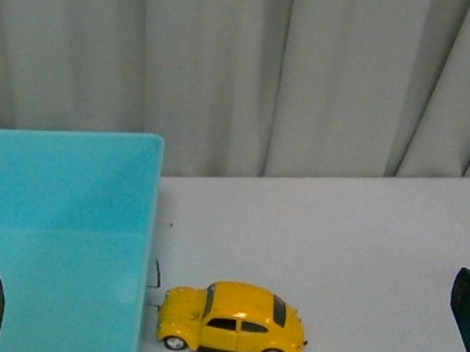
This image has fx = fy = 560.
[request] I need to center on the yellow beetle toy located at x=231, y=321. Shift left or right? Use a full sentence.
[reply] Relative to my fingers, the yellow beetle toy located at x=231, y=321 is on my right.
[request] you're the gripper. is the turquoise bin located at x=14, y=234 less than 20 centimeters from your fingertips? True or false?
[reply] False
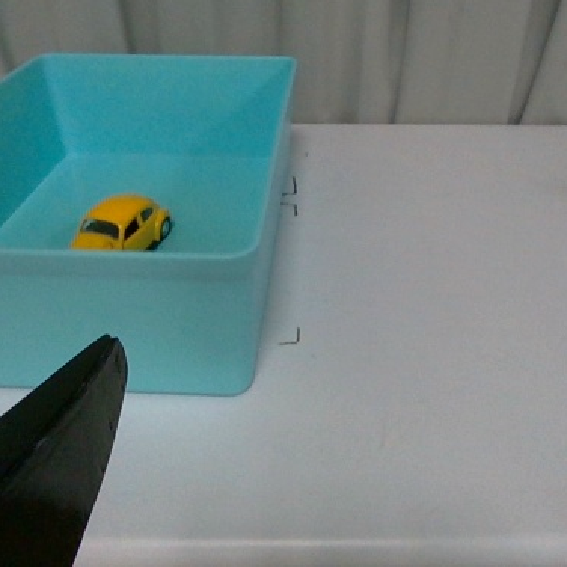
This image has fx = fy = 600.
[request] I need to center on the small yellow beetle toy car located at x=121, y=222. Shift left or right? Use a full sentence.
[reply] Relative to my fingers, the small yellow beetle toy car located at x=121, y=222 is on my left.
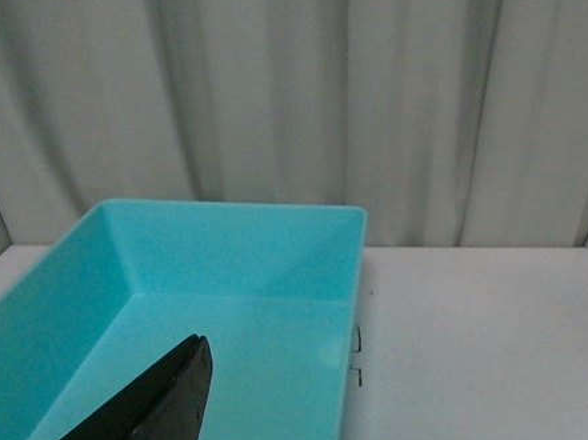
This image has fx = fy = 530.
[request] I need to center on the teal box located at x=354, y=287. Shift left or right? Use a full sentence.
[reply] Relative to my fingers, the teal box located at x=354, y=287 is on my left.
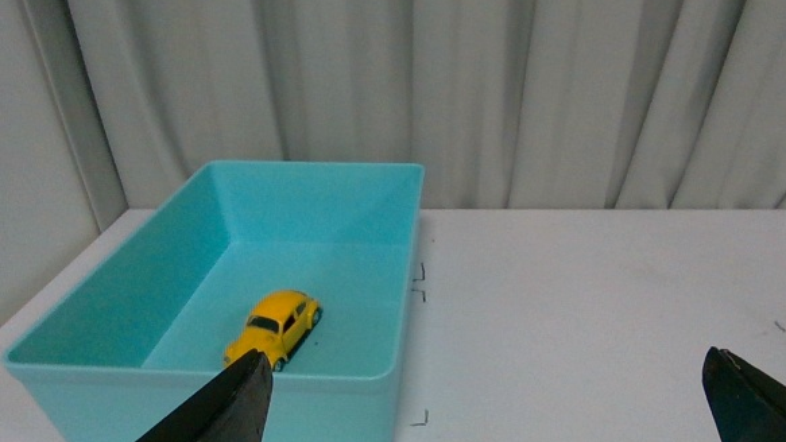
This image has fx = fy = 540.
[request] I need to center on the yellow beetle toy located at x=275, y=325. Shift left or right? Use a full sentence.
[reply] Relative to my fingers, the yellow beetle toy located at x=275, y=325 is on my left.
